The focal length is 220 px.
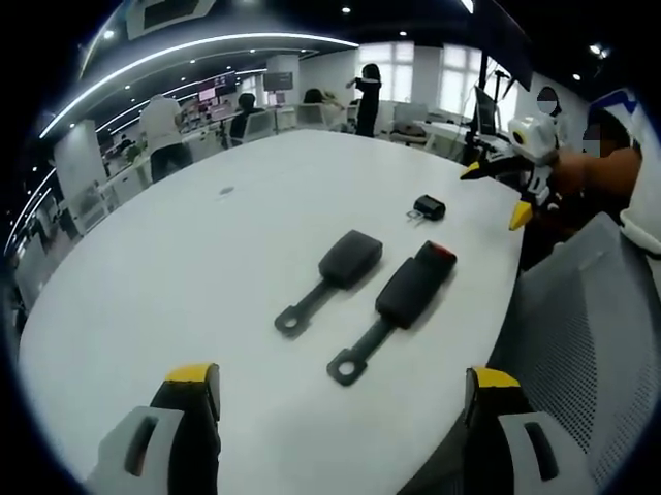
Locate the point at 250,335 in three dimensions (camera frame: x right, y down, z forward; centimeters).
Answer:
(-9.3, 7.4, 20.4)

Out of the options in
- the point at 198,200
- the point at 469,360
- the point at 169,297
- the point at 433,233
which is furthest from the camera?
the point at 198,200

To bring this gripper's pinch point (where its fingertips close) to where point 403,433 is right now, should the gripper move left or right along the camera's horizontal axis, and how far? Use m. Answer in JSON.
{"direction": "right", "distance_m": 0.049}

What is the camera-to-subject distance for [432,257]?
0.256 metres

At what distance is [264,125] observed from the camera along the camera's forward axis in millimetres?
1688

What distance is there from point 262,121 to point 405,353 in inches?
85.81

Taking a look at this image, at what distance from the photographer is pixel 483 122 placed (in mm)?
745

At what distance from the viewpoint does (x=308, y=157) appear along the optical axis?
1.999 ft

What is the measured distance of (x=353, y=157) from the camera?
0.612 metres

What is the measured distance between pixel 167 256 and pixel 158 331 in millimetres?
154

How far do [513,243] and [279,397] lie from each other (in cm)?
45.5

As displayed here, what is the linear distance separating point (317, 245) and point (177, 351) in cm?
22.9

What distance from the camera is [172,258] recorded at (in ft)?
0.926

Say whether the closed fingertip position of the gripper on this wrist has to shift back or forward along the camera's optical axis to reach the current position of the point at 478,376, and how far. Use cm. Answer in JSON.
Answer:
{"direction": "back", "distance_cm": 3.4}

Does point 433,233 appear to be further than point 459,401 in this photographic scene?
Yes

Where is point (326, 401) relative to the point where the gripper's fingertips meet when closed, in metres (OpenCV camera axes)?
(-0.016, 0.060, 0.047)

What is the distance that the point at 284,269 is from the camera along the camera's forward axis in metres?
0.275

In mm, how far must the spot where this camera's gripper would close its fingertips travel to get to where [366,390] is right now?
79

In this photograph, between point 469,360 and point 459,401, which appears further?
point 469,360

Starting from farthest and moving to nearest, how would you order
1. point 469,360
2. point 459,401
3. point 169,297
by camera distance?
point 169,297 > point 469,360 > point 459,401

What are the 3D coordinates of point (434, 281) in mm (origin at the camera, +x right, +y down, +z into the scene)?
(104, 20, 231)

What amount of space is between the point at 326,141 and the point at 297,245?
25.32 inches

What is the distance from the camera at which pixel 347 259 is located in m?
0.250

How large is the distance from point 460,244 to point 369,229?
0.497ft

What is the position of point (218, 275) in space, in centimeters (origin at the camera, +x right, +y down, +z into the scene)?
(-16.1, 1.6, 25.6)

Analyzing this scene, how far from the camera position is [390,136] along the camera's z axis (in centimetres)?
231.3
